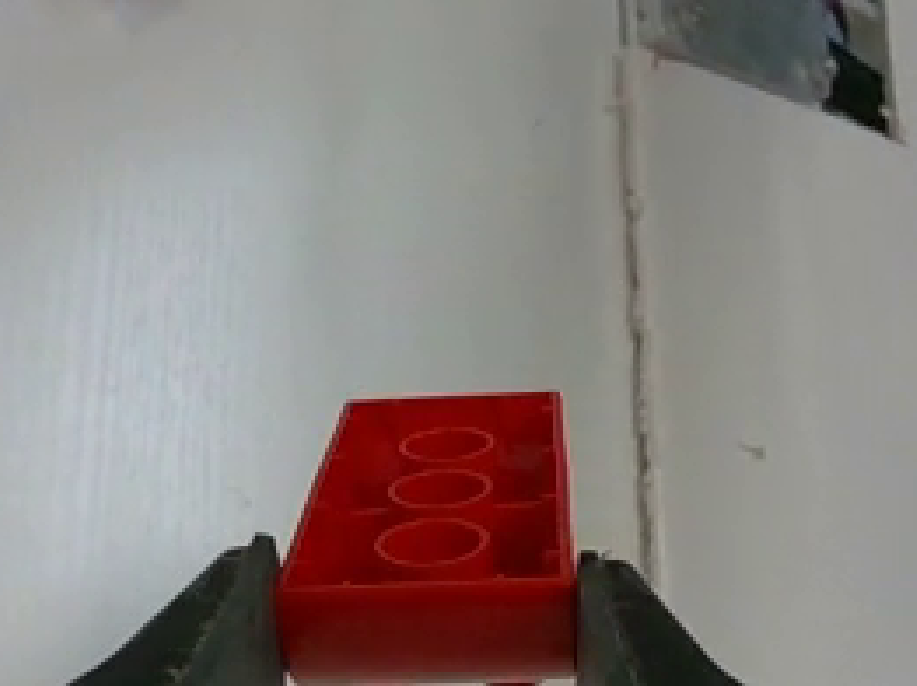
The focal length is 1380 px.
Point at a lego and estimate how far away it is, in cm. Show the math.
Position in the image: (428, 568)
Endpoints: (293, 546), (573, 539)
Apparent span = √((573 - 293)² + (546 - 539)²) = 280 px
Real span ≈ 3.1 cm
Depth = focal length · real span / apparent span = 1380 · 3.1 / 280 = 15.3 cm
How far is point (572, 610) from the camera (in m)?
0.14
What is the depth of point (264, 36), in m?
0.34
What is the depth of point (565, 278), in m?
0.38
